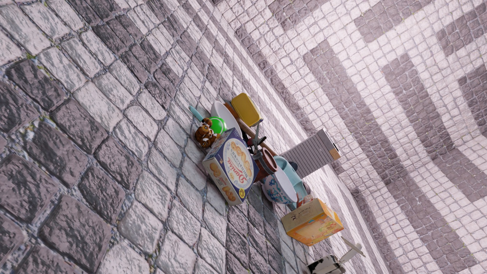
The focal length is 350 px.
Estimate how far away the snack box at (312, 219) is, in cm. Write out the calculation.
Edge pixels: (287, 235), (333, 211)
True span across the line of sight ≈ 17.7 cm
Apparent span = √((333 − 287)² + (235 − 211)²) = 52 px
Distance from the camera = focal length × true span ÷ apparent span = 350 × 17.7 ÷ 52 = 119.1 cm
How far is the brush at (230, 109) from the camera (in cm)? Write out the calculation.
Edge pixels: (224, 102), (238, 118)
True span across the line of sight ≈ 8.2 cm
Apparent span = √((238 − 224)² + (118 − 102)²) = 21 px
Distance from the camera = focal length × true span ÷ apparent span = 350 × 8.2 ÷ 21 = 136.7 cm
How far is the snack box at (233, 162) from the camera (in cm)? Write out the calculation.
Edge pixels: (214, 142), (247, 194)
True span across the line of sight ≈ 15.7 cm
Apparent span = √((247 − 214)² + (194 − 142)²) = 62 px
Distance from the camera = focal length × true span ÷ apparent span = 350 × 15.7 ÷ 62 = 88.6 cm
